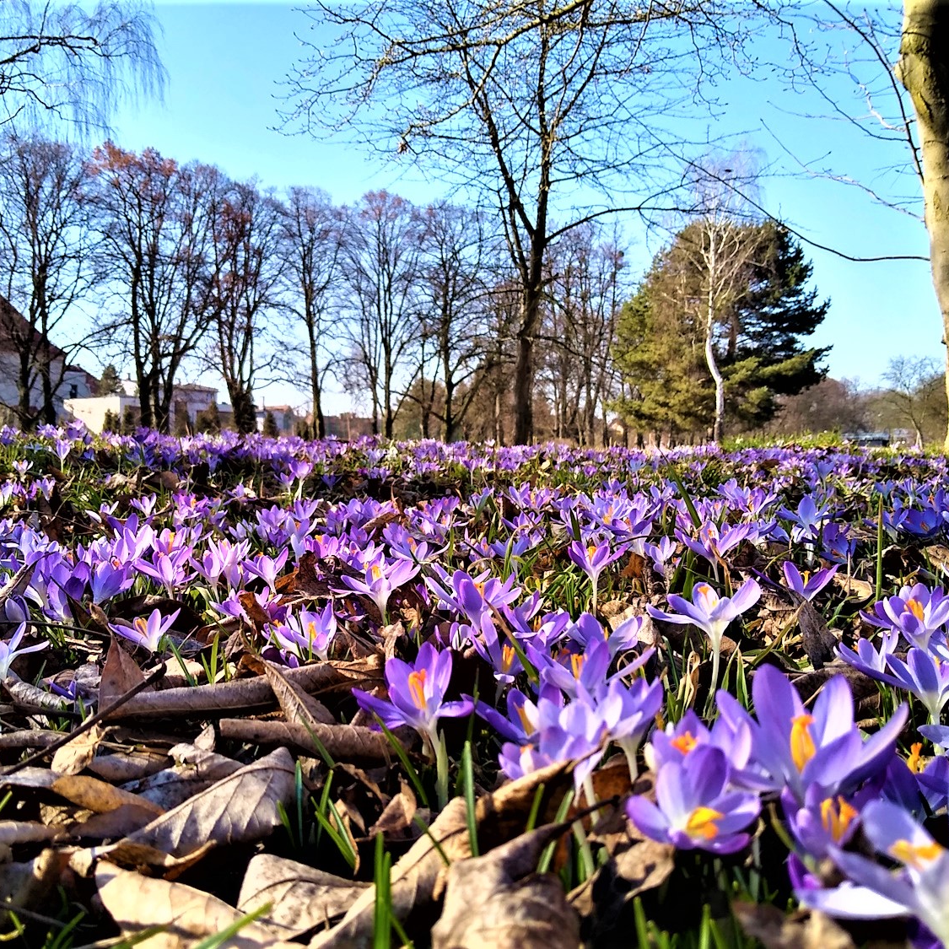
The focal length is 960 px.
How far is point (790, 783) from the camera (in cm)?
36.8
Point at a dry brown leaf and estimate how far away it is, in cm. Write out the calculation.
Pixel: (229, 694)
Edges: (113, 714), (361, 674)
Size in the image = sqrt((361 - 113)^2 + (714 - 674)^2) = 251 px
True size: about 11.0 cm
Distance from the camera = focal length * true size / size in the image = 960 * 11.0 / 251 = 42.1 cm
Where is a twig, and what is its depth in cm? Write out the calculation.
Pixel: (91, 719)
Edges: (5, 772), (165, 669)
Size in the image = sqrt((165 - 5)^2 + (772 - 669)^2) = 190 px
True size: about 8.0 cm
Distance from the camera = focal length * true size / size in the image = 960 * 8.0 / 190 = 40.4 cm
